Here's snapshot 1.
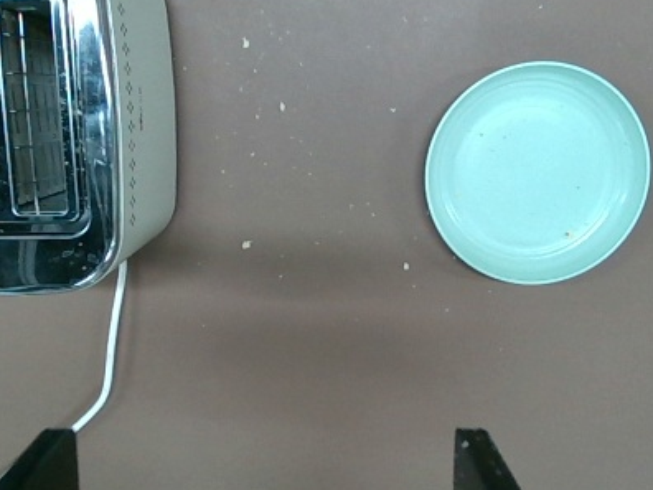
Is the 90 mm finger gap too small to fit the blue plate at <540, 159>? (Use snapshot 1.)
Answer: yes
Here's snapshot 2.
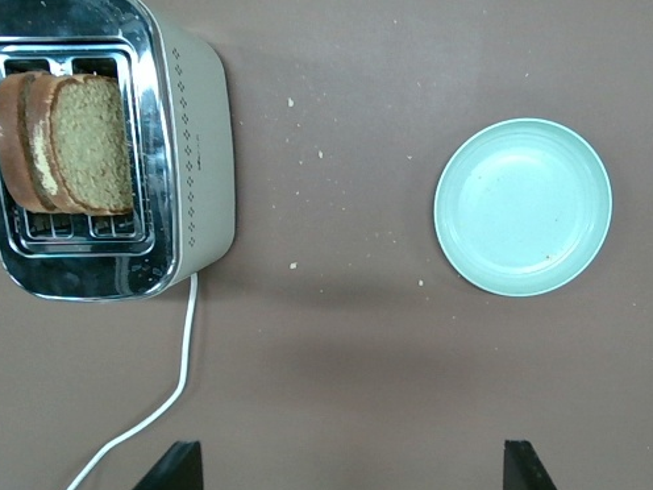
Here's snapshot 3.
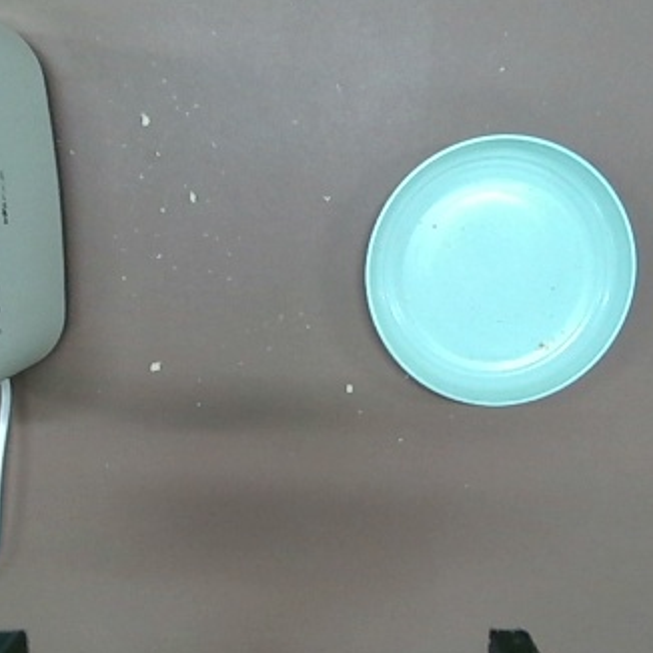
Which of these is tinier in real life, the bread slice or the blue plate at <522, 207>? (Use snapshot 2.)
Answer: the bread slice
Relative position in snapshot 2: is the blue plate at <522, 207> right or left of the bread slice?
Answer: right
